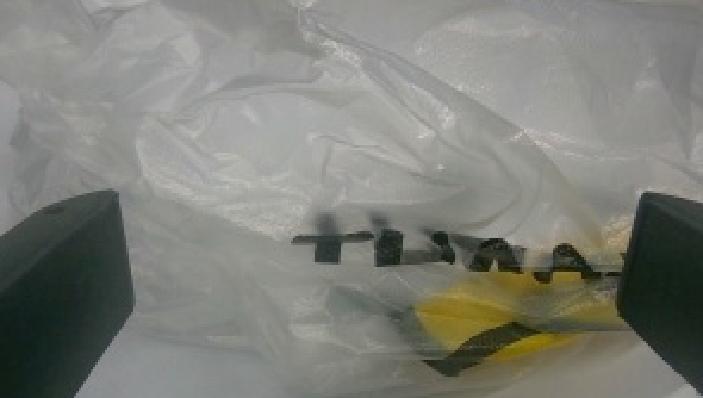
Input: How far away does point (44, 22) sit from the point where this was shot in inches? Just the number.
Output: 6
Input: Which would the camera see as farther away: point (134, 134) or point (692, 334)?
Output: point (134, 134)
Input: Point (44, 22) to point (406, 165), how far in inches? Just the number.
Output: 4
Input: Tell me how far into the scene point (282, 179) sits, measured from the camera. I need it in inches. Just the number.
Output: 5
